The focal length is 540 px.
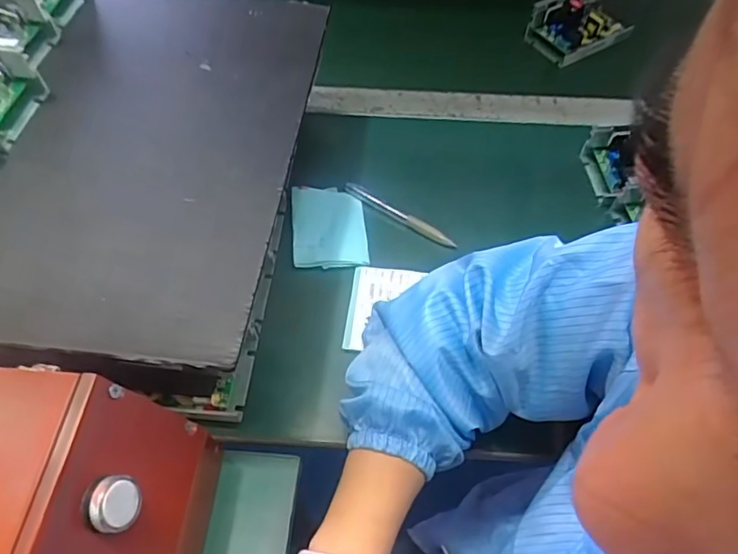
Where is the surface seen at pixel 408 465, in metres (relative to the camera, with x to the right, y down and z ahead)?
(0.028, 0.133, 0.381)

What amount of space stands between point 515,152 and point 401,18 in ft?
1.251

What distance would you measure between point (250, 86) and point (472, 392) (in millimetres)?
328

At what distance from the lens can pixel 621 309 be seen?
0.985ft

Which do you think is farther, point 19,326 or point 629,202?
point 629,202

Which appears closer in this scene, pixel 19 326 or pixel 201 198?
pixel 19 326

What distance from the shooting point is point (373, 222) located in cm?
57.4

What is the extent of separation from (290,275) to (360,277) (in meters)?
0.068

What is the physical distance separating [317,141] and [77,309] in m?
0.361

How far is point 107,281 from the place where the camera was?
37.4 centimetres

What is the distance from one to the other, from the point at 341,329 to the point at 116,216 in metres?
0.215

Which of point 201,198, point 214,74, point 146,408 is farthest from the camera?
point 214,74

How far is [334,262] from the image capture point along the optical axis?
532 millimetres

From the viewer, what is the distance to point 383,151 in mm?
627

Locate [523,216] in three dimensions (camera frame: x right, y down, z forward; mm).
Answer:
(164, -64, 572)

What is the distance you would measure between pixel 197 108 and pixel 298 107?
0.086 metres

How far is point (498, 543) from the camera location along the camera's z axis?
0.478 meters

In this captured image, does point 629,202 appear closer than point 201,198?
No

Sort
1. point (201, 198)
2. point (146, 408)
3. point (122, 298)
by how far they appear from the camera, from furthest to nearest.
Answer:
point (201, 198), point (122, 298), point (146, 408)

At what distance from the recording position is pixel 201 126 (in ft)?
1.467

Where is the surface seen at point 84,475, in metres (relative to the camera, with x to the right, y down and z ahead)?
(-0.159, 0.111, 0.303)

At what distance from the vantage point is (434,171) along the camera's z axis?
610mm

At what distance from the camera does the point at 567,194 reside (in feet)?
1.907
